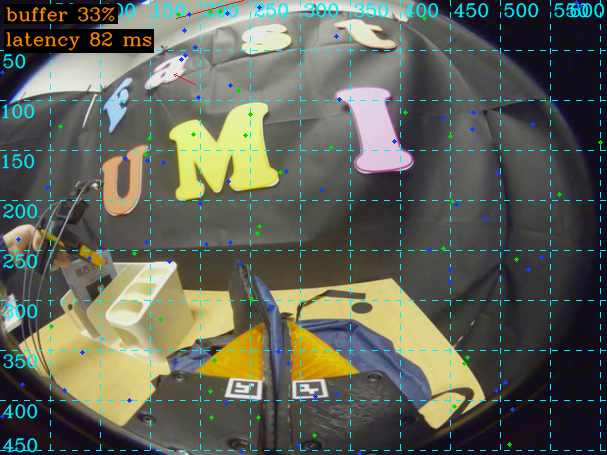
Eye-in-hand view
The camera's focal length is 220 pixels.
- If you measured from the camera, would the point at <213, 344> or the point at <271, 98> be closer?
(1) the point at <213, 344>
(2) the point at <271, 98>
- (1)
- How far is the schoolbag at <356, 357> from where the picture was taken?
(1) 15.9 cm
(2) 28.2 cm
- (2)
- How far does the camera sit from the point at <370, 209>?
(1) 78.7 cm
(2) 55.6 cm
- (2)
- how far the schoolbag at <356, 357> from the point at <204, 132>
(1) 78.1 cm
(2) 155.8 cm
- (1)
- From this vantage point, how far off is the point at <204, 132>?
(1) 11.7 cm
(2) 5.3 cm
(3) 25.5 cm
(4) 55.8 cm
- (4)
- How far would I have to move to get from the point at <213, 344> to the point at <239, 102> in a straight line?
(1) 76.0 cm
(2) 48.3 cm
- (1)
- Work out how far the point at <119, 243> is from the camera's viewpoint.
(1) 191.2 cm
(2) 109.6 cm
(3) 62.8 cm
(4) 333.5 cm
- (3)
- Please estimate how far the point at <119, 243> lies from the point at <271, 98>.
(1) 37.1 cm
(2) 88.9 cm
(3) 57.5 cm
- (2)
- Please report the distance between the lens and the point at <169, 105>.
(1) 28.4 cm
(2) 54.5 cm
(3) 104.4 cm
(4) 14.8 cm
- (2)
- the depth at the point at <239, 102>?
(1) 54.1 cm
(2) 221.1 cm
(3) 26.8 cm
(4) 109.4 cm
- (1)
